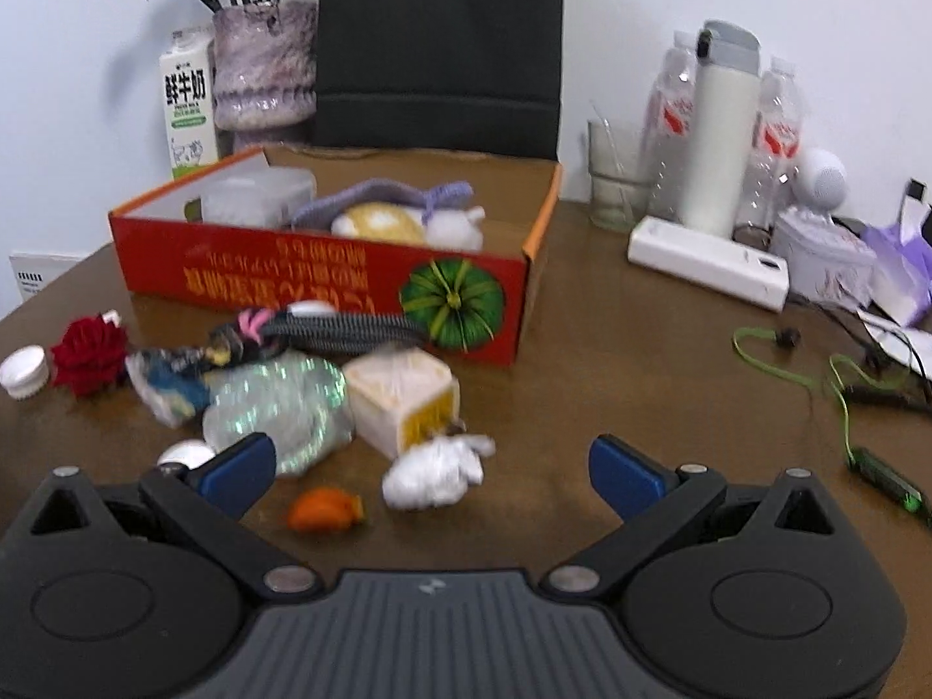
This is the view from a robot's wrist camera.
Bucketing x into two bins where bin 0 is the right half, which does the shiny wrapper fall in, column 0 or column 1? column 1
Suppose someone at the camera is told the white crumpled wad is leftward of the shiny wrapper. Were they told the truth? no
